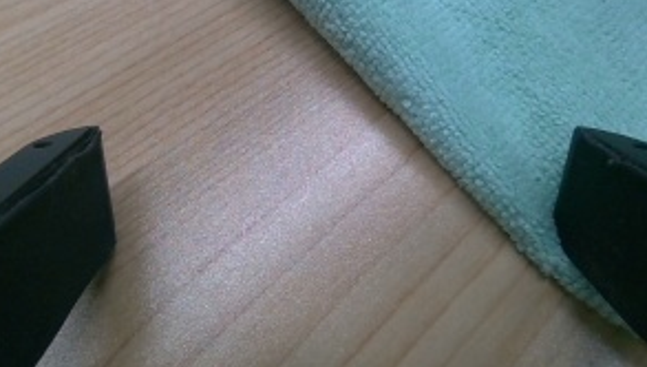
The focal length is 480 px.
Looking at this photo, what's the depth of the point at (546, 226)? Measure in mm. about 91 mm
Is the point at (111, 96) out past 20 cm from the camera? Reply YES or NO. NO
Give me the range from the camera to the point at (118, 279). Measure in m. about 0.093 m
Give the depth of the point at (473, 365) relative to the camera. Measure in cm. about 9.3 cm
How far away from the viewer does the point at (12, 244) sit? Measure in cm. about 6.1 cm
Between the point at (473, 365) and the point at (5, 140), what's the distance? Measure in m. about 0.108 m
